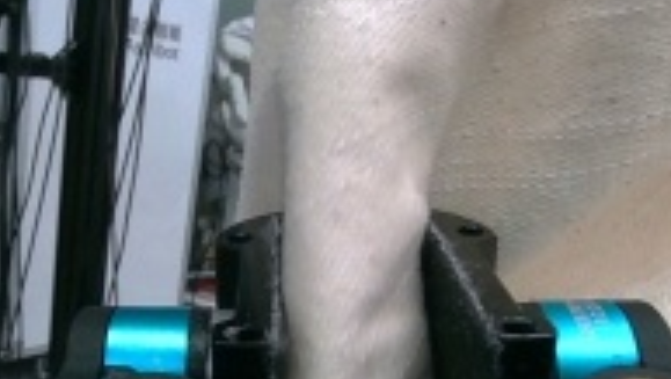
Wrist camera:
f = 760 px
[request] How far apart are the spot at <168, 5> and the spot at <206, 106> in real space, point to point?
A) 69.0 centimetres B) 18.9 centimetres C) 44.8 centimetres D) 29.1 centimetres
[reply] C)
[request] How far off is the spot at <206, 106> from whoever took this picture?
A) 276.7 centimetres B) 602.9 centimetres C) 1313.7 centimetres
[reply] A)
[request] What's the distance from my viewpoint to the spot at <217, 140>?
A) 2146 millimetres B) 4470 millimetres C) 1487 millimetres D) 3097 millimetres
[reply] D)
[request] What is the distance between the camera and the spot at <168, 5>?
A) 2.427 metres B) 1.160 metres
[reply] A)
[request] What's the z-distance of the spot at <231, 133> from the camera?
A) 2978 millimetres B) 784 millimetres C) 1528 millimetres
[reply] A)
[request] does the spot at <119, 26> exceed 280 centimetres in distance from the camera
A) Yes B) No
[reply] B)
